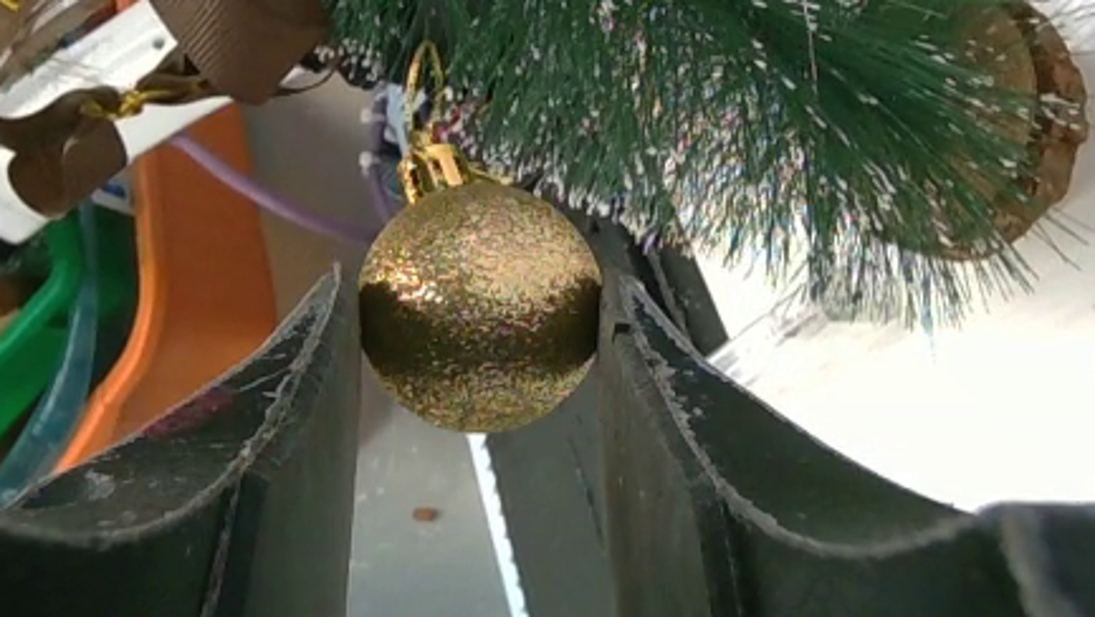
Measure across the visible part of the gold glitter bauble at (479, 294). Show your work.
True span ≈ 3.8 cm
Edge pixels: (479, 178), (479, 431)
Apparent span = 431 − 178 = 253 px
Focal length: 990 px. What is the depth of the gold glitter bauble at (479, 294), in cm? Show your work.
Depth = focal length × true span ÷ apparent span = 990 × 3.8 ÷ 253 = 14.9 cm
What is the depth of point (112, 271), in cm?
58.8
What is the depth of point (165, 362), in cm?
57.1
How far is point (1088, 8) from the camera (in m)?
0.316
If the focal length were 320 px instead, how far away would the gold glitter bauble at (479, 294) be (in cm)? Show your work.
Depth = focal length × true span ÷ apparent span = 320 × 3.8 ÷ 253 = 4.8 cm
